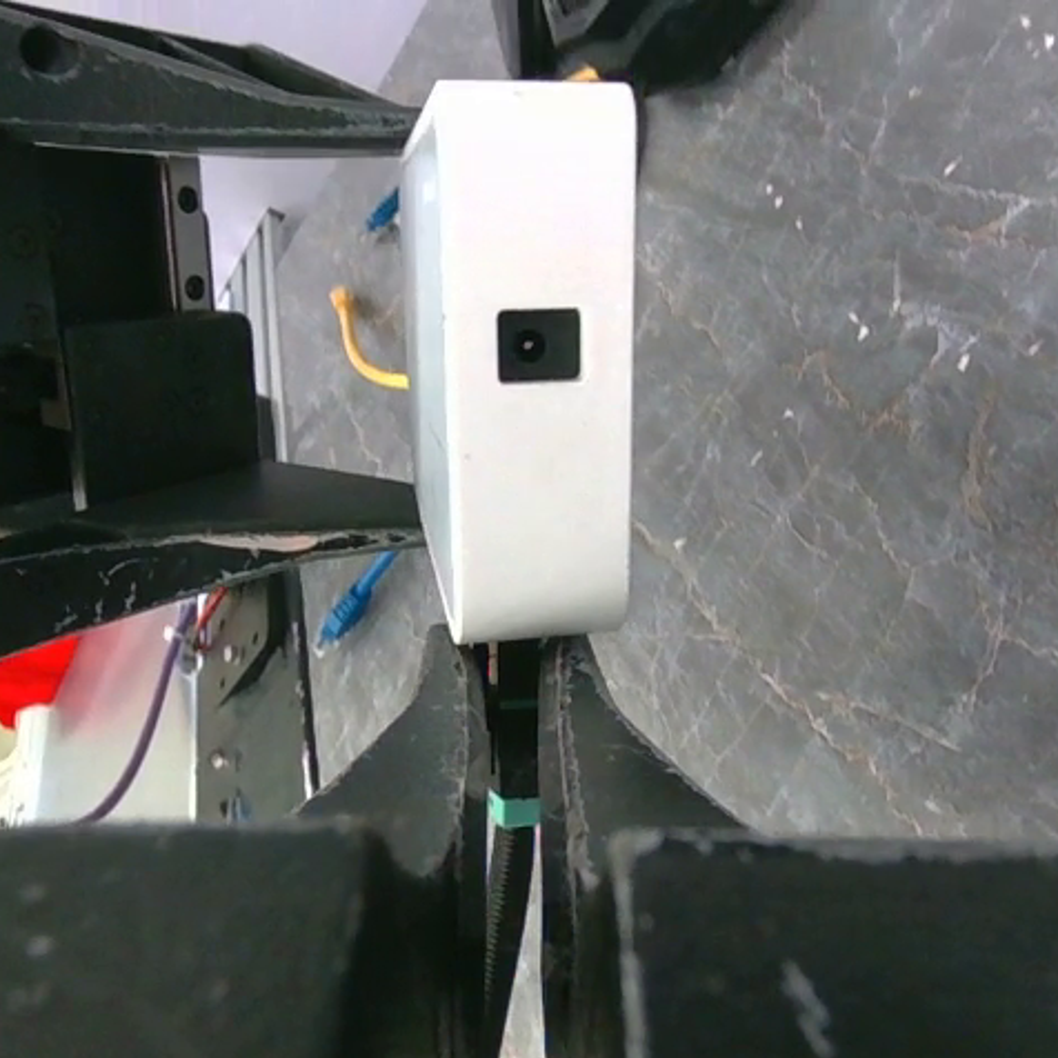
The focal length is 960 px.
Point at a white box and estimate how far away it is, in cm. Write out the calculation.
Location: (518, 154)
Endpoints: (518, 83), (518, 639)
Size in pixels = 639 − 83 = 556 px
True size ≈ 6.4 cm
Distance from the camera = focal length × true size ÷ size in pixels = 960 × 6.4 ÷ 556 = 11.1 cm
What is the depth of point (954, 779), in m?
0.190
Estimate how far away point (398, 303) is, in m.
0.482
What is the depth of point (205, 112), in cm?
16.9
